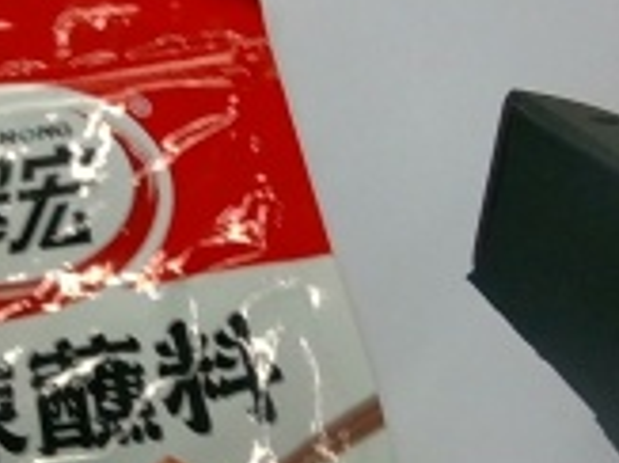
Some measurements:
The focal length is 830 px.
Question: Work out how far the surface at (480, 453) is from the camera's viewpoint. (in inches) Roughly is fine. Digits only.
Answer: 8

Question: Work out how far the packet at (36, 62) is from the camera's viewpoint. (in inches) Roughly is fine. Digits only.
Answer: 8

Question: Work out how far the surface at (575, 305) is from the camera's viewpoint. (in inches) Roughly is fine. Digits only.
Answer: 4

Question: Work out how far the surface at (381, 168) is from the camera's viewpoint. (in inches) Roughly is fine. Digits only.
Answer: 9

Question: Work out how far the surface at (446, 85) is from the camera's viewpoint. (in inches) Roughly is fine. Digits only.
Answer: 10

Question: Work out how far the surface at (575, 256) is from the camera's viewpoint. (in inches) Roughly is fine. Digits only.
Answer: 4

